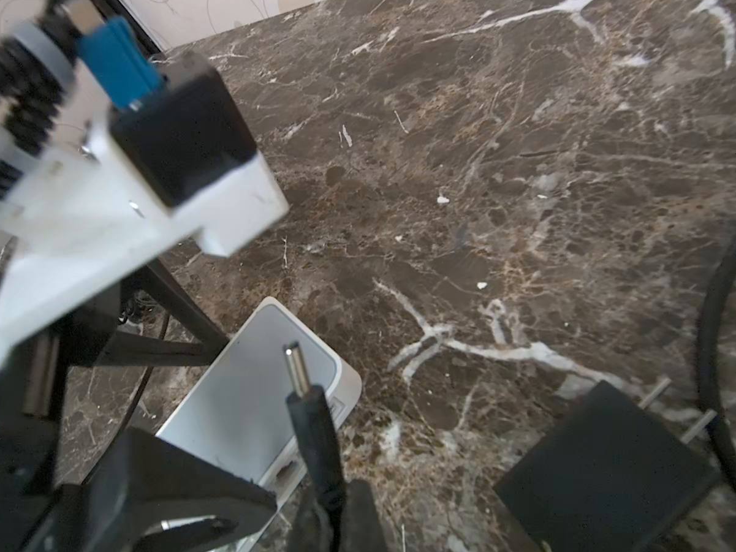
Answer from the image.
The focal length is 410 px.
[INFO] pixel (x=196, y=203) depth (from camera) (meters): 0.107
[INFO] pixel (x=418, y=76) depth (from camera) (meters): 0.297
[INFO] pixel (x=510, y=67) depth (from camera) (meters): 0.261
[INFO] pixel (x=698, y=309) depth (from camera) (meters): 0.158
